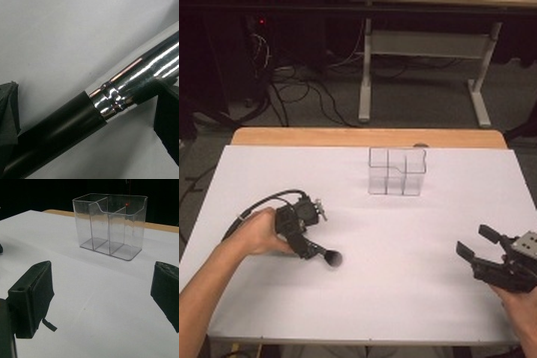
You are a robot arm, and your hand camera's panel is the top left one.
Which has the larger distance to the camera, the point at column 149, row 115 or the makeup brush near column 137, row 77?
point at column 149, row 115
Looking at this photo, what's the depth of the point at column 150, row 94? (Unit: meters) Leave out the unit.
0.087
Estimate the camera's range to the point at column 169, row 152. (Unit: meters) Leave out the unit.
0.086
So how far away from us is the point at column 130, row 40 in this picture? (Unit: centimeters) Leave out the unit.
10.4
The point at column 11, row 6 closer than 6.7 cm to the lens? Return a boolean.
false
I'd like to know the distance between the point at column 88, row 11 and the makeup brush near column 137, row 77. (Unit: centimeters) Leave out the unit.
3.8
